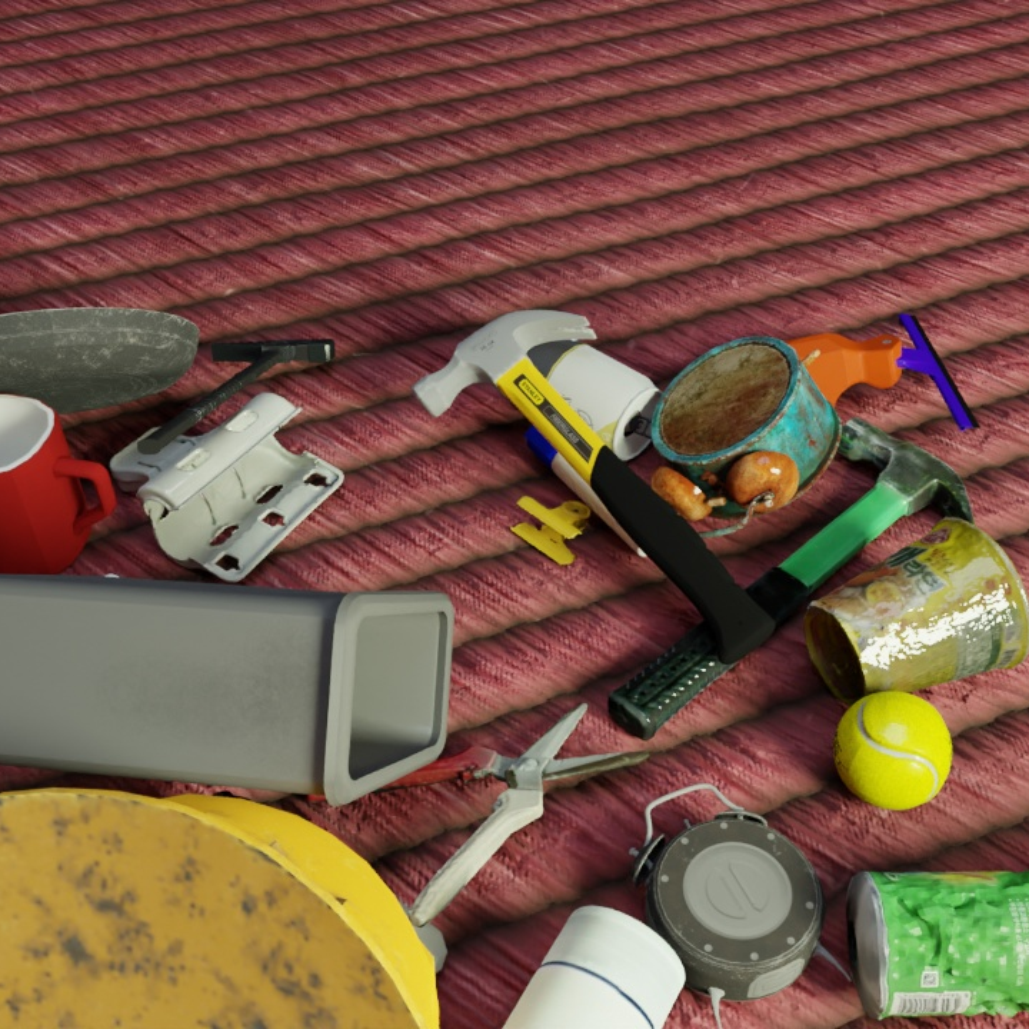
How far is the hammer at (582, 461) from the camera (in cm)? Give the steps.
Edge pixels: (454, 351), (773, 625)
Physical span across the line of sight ≈ 27.9 cm
Span in pixels = √((773 - 454)² + (625 - 351)²) = 421 px
Focal length ≈ 1310 px
Distance from the camera = focal length × physical span / span in pixels = 1310 × 27.9 / 421 = 86.8 cm
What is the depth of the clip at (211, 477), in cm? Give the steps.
Edge pixels: (145, 514), (298, 407)
Physical span across the line of sight ≈ 12.8 cm
Span in pixels = √((298 - 145)² + (514 - 407)²) = 187 px
Distance from the camera = focal length × physical span / span in pixels = 1310 × 12.8 / 187 = 89.7 cm
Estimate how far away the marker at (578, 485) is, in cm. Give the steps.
Edge pixels: (526, 431), (644, 554)
Physical span across the line of sight ≈ 12.0 cm
Span in pixels = √((644 - 526)² + (554 - 431)²) = 170 px
Distance from the camera = focal length × physical span / span in pixels = 1310 × 12.0 / 170 = 92.5 cm
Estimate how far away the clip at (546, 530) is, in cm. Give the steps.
Edge pixels: (517, 503), (584, 529)
Physical span across the line of sight ≈ 5.0 cm
Span in pixels = √((584 - 517)² + (529 - 503)²) = 72 px
Distance from the camera = focal length × physical span / span in pixels = 1310 × 5.0 / 72 = 91.0 cm
